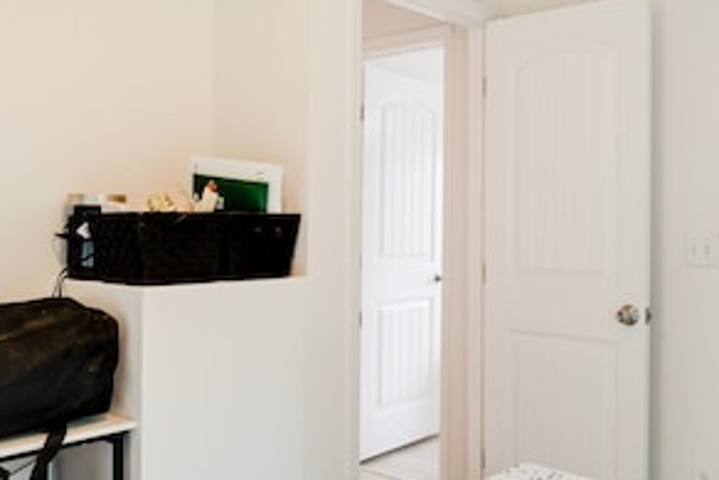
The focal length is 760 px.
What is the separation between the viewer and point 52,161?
2.47 meters

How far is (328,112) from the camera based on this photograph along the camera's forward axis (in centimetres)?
243

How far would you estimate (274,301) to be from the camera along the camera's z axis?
2.32m

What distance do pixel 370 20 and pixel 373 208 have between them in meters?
0.93

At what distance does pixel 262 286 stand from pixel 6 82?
0.91 meters

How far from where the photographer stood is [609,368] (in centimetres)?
251

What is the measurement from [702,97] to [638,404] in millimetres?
1062

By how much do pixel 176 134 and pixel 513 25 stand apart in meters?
1.25

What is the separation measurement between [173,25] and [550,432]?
75.1 inches

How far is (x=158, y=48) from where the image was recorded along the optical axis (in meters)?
2.66

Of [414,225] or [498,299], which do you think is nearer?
[498,299]

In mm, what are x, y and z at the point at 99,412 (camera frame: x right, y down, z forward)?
(-613, 422, 2059)

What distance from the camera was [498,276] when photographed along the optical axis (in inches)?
112

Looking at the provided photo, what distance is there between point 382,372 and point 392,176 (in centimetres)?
103

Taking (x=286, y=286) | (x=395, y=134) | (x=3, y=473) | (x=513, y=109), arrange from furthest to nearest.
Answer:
(x=395, y=134), (x=513, y=109), (x=286, y=286), (x=3, y=473)

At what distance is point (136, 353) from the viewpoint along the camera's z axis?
2076 millimetres

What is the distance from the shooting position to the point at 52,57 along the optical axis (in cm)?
245

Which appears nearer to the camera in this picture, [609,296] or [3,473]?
[3,473]

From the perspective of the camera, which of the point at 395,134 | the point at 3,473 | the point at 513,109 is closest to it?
the point at 3,473

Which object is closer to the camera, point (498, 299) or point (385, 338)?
point (498, 299)

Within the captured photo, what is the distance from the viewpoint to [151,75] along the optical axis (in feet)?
8.67

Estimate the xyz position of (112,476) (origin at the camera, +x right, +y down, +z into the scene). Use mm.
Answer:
(-612, 610, 2161)

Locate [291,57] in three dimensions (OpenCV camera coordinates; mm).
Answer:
(-191, -566, 2443)
